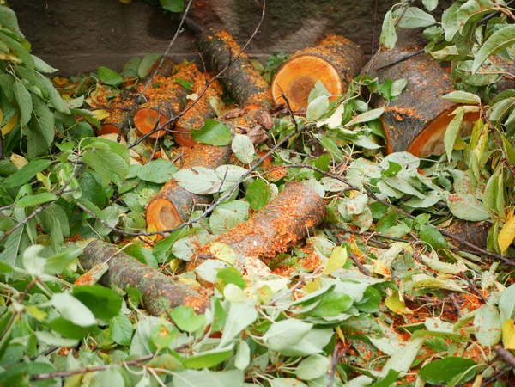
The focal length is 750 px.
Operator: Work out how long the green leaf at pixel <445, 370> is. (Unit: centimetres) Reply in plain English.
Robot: Roughly 9 cm.
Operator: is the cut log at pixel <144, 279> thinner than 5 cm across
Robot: No
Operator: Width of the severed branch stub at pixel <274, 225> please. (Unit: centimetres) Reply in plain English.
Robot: I'd put it at 9 cm.
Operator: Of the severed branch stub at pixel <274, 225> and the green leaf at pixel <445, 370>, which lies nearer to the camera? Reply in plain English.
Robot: The green leaf sits closer.
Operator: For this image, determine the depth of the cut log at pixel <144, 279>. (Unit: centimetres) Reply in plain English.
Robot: 131 cm from the camera.
